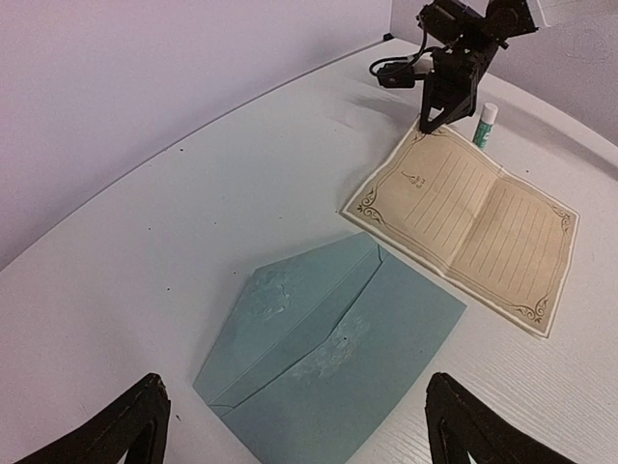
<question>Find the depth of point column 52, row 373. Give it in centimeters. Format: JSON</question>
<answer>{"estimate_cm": 24.4}</answer>
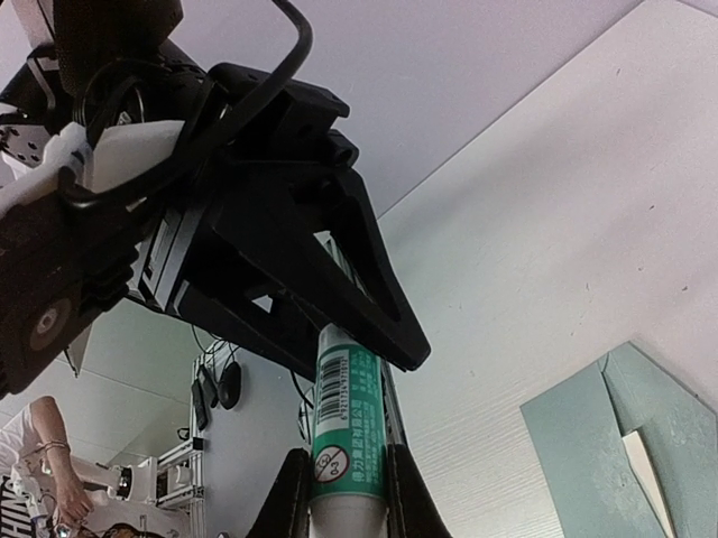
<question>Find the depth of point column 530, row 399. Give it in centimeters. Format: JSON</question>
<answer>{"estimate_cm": 35.7}</answer>
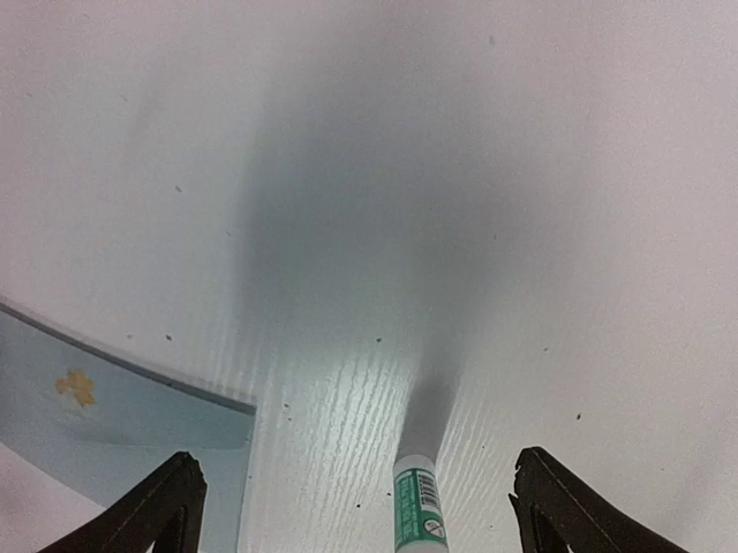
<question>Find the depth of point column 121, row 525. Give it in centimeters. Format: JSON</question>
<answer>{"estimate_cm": 5.8}</answer>
